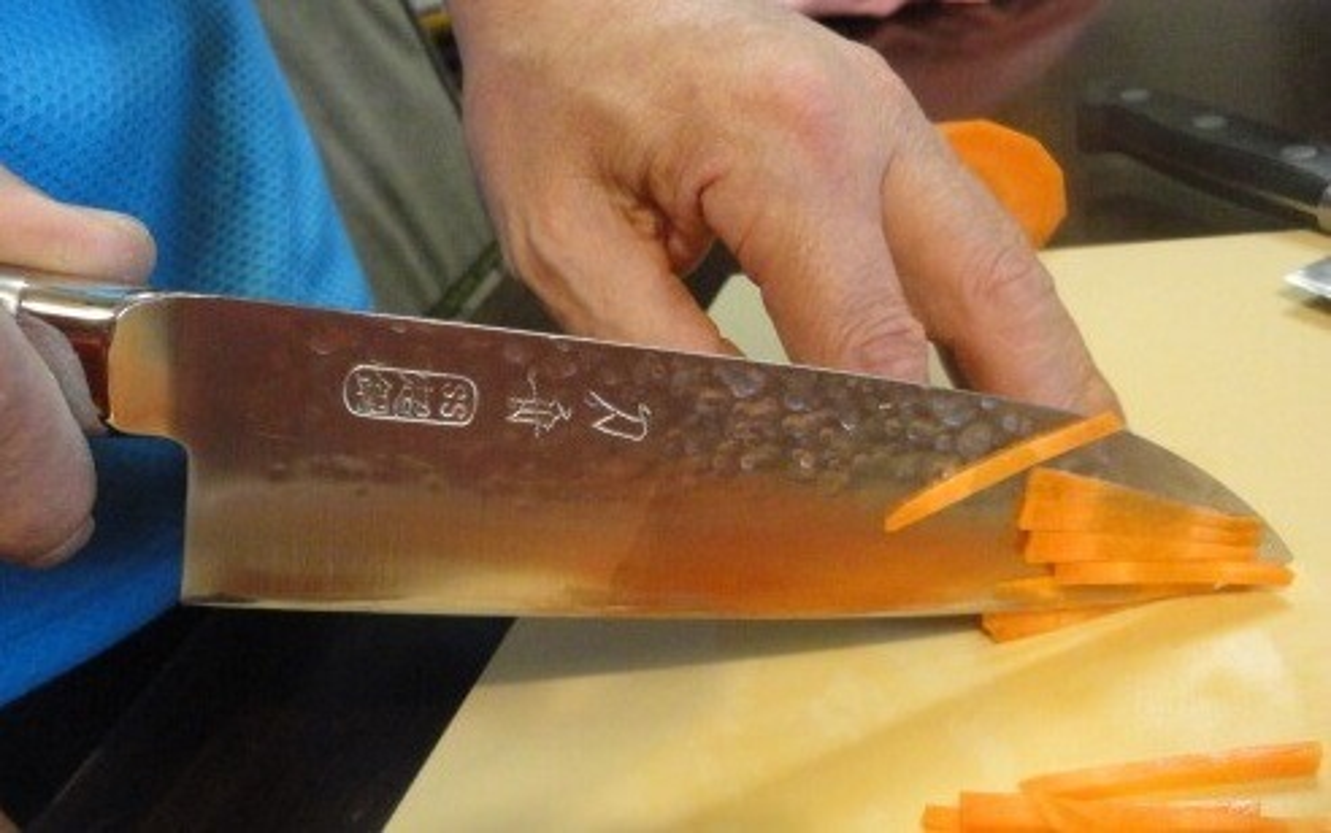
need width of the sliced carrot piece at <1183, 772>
0.005 metres
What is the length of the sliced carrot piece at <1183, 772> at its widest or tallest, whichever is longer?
0.046 metres
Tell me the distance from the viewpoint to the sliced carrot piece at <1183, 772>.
0.382 metres
